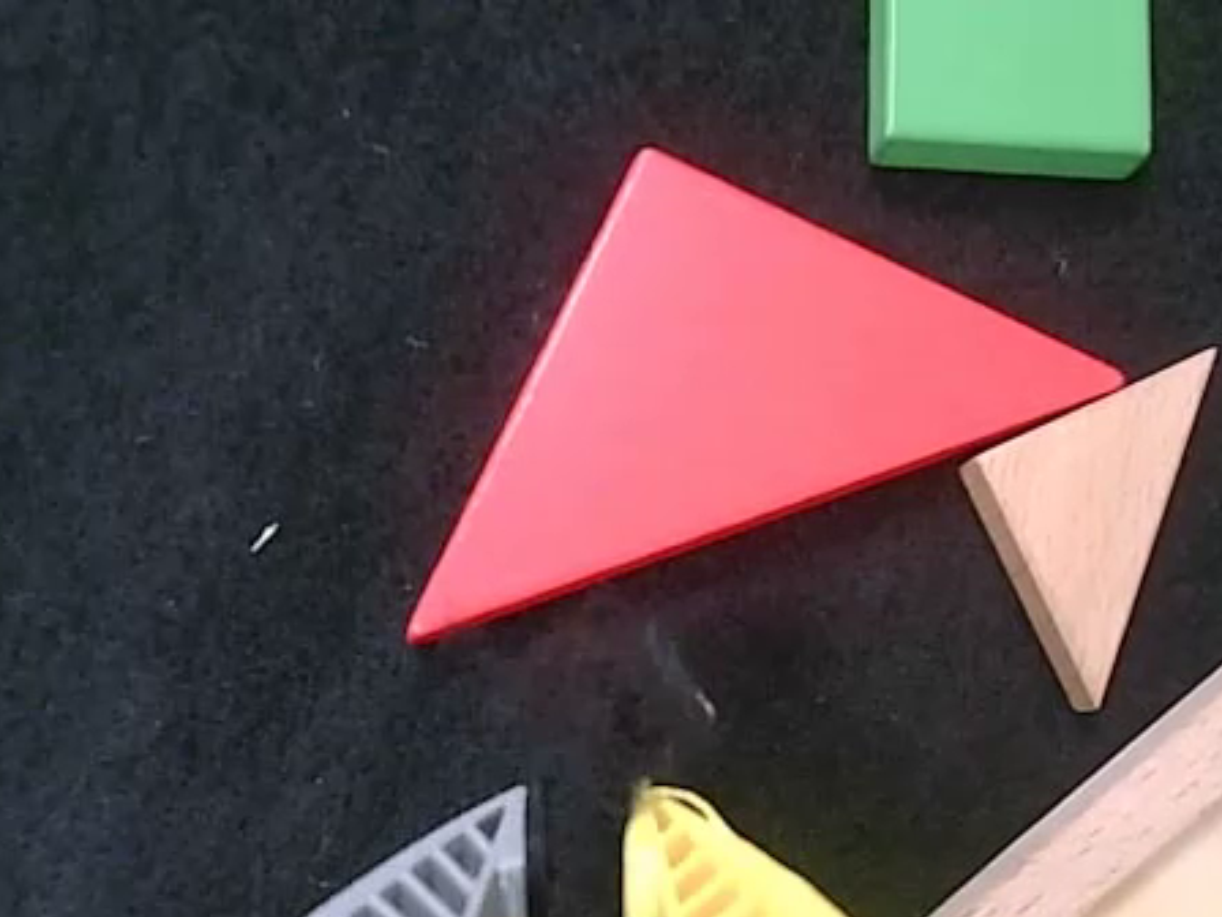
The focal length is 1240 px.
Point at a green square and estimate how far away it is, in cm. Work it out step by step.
Pixel: (1010, 85)
Edges: (868, 90), (1152, 90)
Apparent size = 1152 − 868 = 284 px
Actual size ≈ 3.6 cm
Distance from the camera = focal length × actual size / apparent size = 1240 × 3.6 / 284 = 15.7 cm
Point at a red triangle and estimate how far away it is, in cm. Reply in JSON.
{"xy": [718, 410], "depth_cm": 14.8}
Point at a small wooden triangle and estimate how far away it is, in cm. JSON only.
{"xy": [1097, 519], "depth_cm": 15.1}
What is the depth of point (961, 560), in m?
0.157
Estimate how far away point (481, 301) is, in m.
0.157
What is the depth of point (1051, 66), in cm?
15.7
